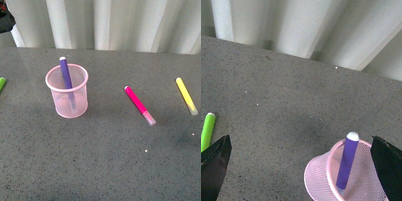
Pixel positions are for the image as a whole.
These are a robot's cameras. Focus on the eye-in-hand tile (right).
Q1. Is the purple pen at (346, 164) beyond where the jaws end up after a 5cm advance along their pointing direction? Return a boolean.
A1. True

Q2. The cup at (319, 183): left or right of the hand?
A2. right

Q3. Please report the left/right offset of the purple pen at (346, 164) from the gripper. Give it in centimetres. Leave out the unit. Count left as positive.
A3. -7.2

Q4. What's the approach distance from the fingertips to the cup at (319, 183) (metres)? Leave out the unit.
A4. 0.072

